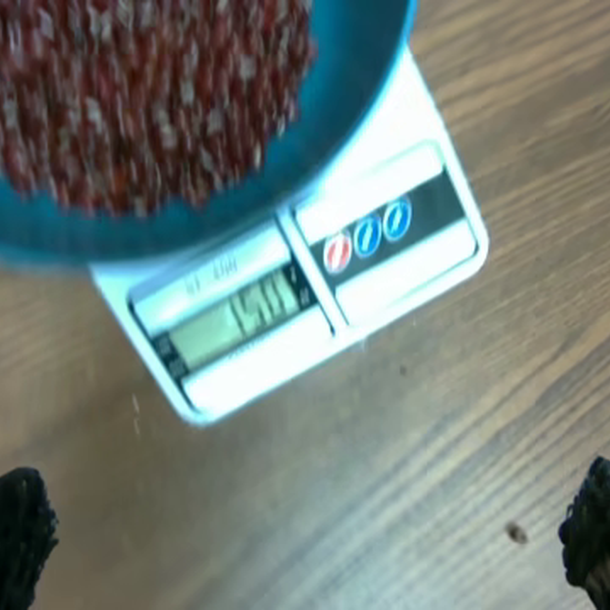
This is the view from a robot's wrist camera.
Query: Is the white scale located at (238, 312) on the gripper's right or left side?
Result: left
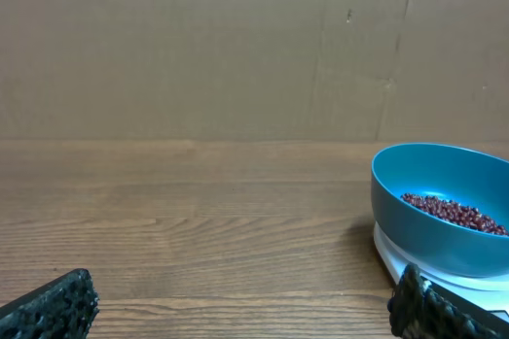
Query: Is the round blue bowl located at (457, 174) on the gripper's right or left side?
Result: right
